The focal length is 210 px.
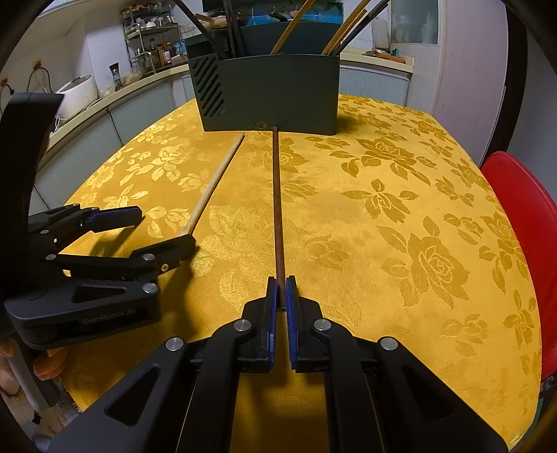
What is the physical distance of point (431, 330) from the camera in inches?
3.99

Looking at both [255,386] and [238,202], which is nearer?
[255,386]

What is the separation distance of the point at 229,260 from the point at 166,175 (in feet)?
0.513

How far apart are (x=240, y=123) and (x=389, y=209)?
0.785 ft

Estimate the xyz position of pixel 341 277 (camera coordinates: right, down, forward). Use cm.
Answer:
(4.1, 3.0, 13.3)

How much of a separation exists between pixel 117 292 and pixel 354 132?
0.323 metres

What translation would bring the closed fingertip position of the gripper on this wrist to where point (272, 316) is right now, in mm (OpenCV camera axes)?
(-3, 1, -41)

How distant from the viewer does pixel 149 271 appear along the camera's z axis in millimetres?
100

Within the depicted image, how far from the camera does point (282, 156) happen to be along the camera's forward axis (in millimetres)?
233

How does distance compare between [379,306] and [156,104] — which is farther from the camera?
[156,104]

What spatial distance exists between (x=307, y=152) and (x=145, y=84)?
3.250ft

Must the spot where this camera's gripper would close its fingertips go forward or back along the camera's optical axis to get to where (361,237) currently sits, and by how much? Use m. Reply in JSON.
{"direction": "forward", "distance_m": 0.024}

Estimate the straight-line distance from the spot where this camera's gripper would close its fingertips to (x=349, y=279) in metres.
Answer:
0.046

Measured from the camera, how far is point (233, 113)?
27.7 cm

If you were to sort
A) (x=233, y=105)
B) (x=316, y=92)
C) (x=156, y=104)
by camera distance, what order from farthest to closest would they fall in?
(x=156, y=104) > (x=233, y=105) > (x=316, y=92)

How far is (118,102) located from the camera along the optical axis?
586 millimetres

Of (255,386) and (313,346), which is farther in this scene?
(255,386)

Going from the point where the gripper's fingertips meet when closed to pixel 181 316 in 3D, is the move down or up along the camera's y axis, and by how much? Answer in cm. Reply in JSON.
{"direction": "down", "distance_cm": 1.8}

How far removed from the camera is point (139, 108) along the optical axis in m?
0.720

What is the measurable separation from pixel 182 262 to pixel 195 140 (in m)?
0.222

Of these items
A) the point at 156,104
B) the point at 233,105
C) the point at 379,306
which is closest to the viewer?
the point at 379,306

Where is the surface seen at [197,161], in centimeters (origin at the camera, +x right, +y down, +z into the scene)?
(-9.9, -8.6, 24.3)

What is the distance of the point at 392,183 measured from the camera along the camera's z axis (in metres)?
0.196

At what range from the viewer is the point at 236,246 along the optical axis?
155 mm

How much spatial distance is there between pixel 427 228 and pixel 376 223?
0.168ft

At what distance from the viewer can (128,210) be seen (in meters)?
0.161

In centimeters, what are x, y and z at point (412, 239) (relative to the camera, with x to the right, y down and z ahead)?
(10.9, 0.6, 14.8)
